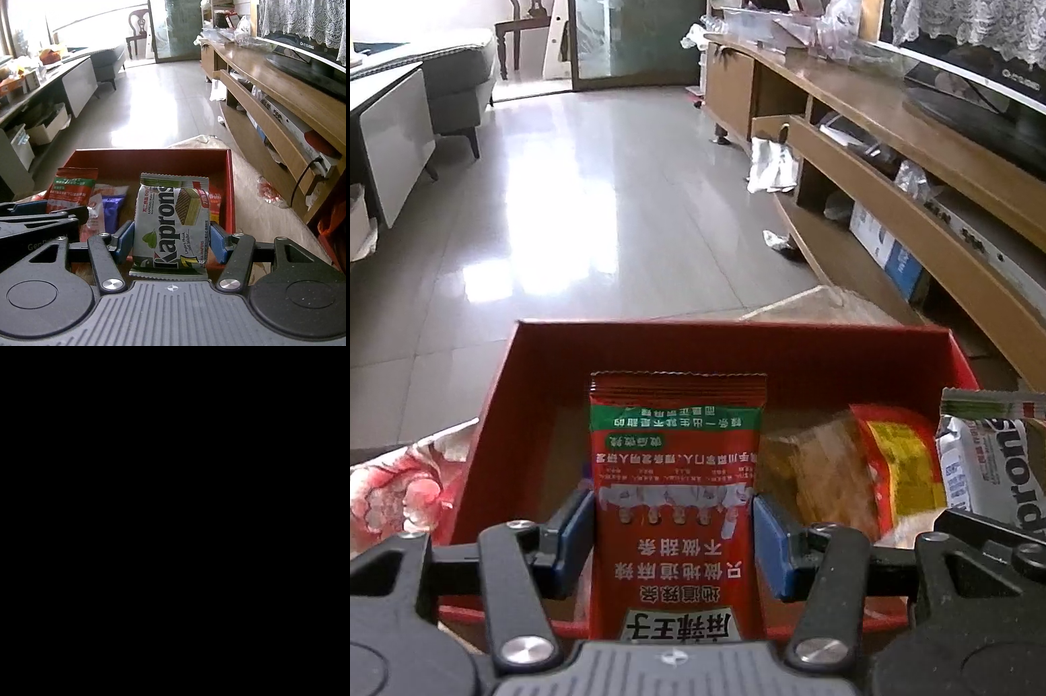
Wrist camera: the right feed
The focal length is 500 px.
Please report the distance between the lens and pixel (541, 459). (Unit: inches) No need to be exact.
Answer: ~12in
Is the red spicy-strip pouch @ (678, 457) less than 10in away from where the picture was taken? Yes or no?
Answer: yes
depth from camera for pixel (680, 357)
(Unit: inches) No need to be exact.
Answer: ~12in
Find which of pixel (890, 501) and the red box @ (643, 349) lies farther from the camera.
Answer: the red box @ (643, 349)
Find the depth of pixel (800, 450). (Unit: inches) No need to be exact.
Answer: ~10in
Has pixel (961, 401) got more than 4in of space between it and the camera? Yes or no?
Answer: yes
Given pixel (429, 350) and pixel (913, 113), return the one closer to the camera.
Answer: pixel (913, 113)
